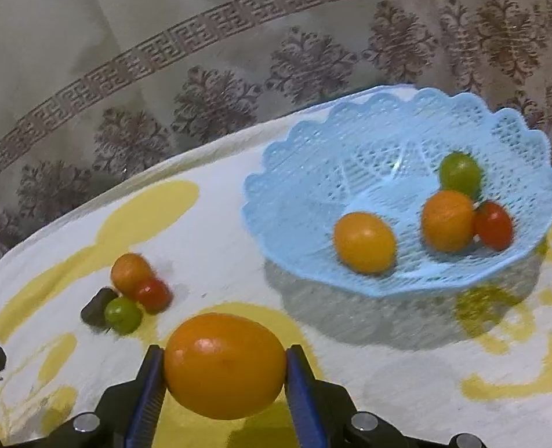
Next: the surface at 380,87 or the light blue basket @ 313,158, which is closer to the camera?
light blue basket @ 313,158
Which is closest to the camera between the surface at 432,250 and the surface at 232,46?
surface at 432,250
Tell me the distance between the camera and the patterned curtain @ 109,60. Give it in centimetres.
44.6
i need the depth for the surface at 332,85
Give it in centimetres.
52.2
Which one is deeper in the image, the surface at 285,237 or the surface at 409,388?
surface at 285,237
